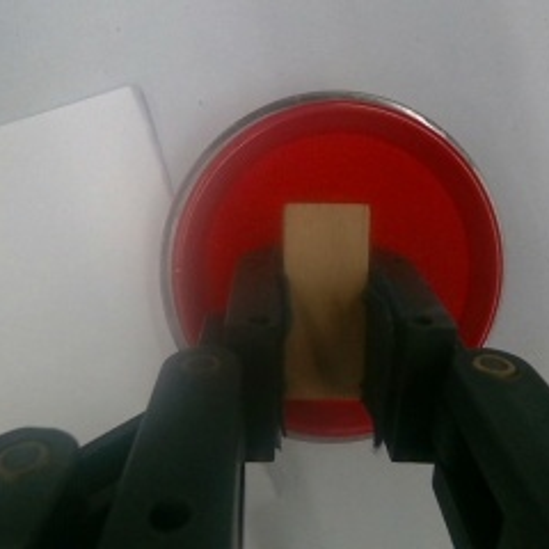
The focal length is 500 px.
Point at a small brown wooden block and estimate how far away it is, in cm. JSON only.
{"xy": [323, 227], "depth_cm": 8.9}
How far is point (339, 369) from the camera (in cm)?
9.2
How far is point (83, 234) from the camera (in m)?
0.119
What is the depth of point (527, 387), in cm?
6.7
